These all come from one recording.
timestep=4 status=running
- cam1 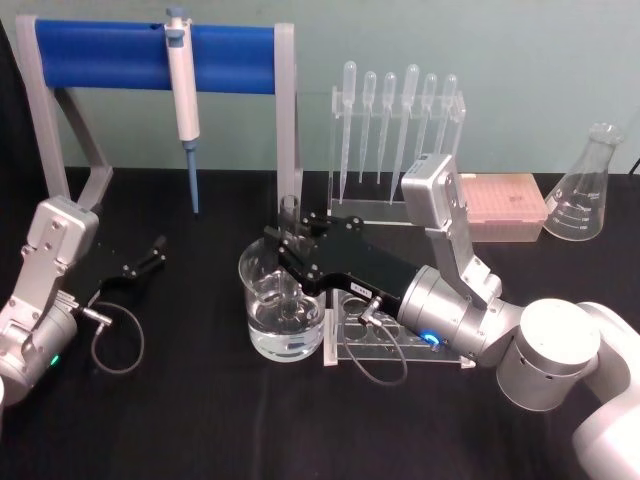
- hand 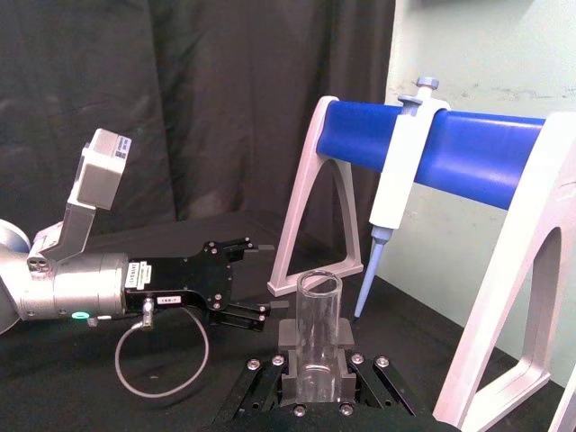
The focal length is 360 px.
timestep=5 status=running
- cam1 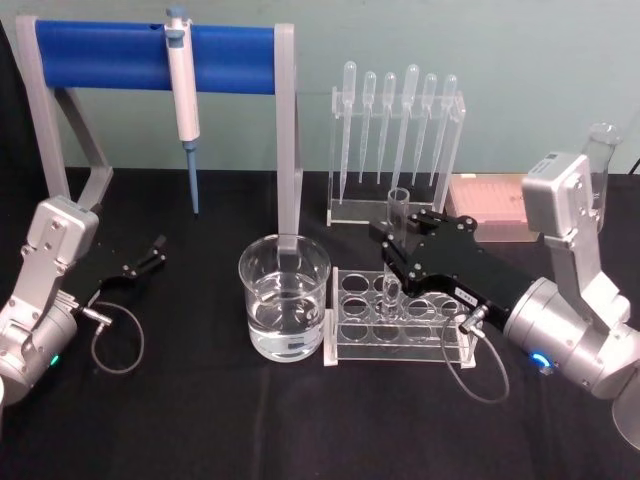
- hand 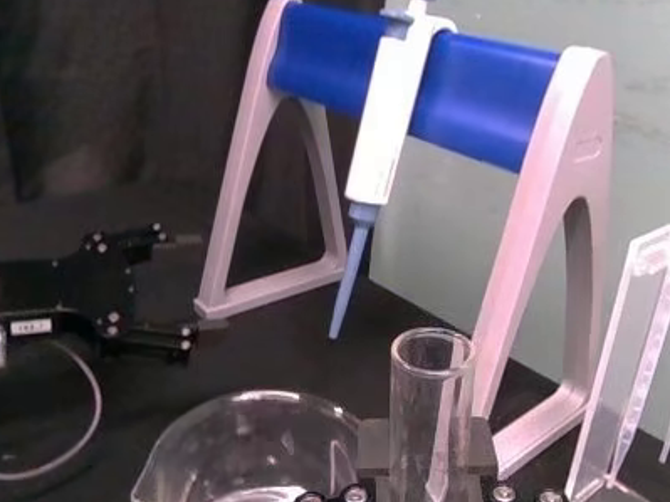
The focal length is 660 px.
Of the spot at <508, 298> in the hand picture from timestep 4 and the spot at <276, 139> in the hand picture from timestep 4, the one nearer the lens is the spot at <508, 298> in the hand picture from timestep 4.
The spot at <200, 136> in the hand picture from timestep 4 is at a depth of 73.7 centimeters.
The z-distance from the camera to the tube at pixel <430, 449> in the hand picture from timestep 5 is 14.1 centimeters.
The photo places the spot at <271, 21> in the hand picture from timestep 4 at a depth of 71.1 centimeters.
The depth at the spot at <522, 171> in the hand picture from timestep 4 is 25.9 centimeters.
